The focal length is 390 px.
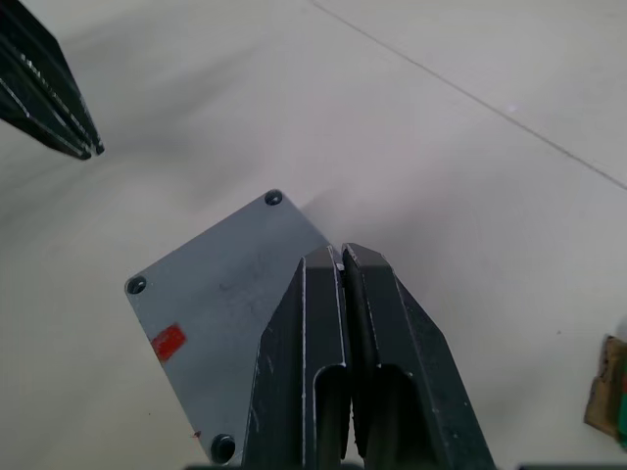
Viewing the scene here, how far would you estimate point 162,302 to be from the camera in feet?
0.44

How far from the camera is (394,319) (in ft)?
0.22

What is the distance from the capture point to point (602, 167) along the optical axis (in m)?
0.21

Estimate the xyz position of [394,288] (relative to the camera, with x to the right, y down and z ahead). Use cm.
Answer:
(1.5, 1.1, 7.3)

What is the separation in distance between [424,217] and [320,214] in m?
0.06

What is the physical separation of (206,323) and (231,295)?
0.041 ft

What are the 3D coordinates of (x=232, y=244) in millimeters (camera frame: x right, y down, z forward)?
(-30, 5, 143)

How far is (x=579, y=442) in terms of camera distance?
0.476ft

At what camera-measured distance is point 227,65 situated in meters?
0.32

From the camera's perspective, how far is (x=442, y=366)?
61 millimetres

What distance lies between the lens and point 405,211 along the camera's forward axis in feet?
0.70

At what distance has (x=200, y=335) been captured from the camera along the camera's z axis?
0.12 meters

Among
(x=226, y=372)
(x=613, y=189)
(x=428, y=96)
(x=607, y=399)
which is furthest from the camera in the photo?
(x=428, y=96)

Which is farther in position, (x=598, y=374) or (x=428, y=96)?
(x=428, y=96)

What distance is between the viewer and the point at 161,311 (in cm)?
13.1

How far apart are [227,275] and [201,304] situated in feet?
0.04

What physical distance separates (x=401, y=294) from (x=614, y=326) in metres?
0.15

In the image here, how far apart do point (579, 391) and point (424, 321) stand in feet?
0.44

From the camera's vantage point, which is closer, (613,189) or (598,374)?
(598,374)

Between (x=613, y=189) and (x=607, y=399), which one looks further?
(x=613, y=189)

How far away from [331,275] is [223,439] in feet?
0.21

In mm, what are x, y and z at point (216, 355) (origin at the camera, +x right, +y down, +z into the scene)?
(-31, 39, 120)

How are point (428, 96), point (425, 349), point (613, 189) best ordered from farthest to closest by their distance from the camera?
1. point (428, 96)
2. point (613, 189)
3. point (425, 349)
